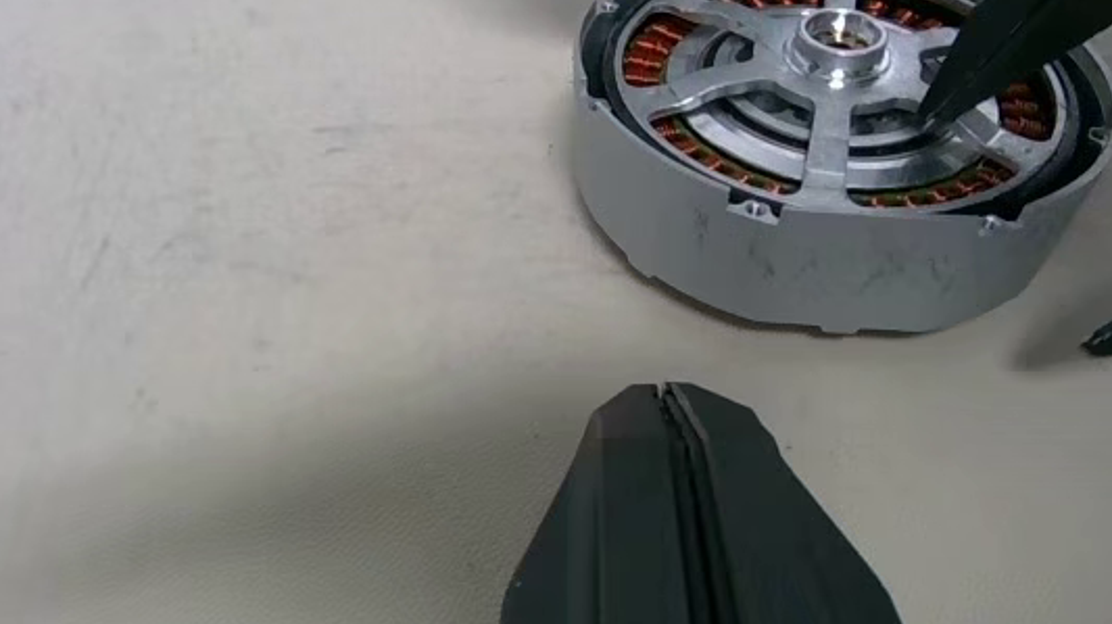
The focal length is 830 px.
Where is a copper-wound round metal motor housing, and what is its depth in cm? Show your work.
Position in the image: (762, 170)
Endpoints: (585, 21), (1056, 241)
Span in pixels = sqrt((1056 - 585)**2 + (241 - 21)**2) = 520 px
True span ~ 8.8 cm
Distance = focal length * true span / span in pixels = 830 * 8.8 / 520 = 14.0 cm
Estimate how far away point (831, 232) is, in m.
0.117
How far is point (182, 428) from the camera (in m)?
0.124
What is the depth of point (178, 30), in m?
0.199
